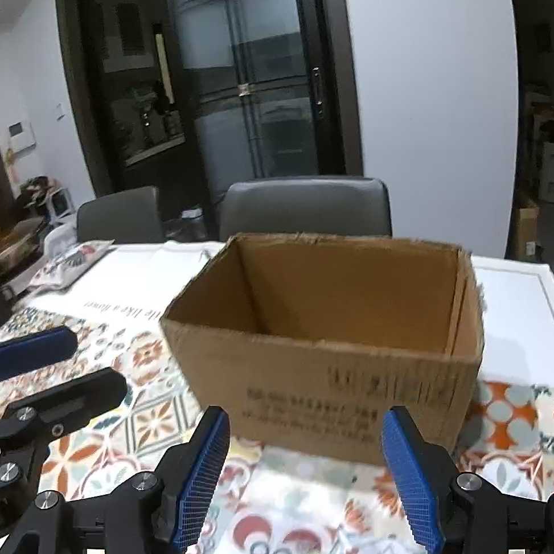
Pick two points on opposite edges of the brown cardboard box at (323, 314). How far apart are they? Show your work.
Physical size ≈ 20.0 cm
Edges: (308, 452), (333, 236)
Apparent size = √((333 - 308)² + (452 - 236)²) = 217 px
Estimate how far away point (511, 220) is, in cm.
120.5
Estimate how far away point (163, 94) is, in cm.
263.3
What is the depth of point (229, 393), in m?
0.278
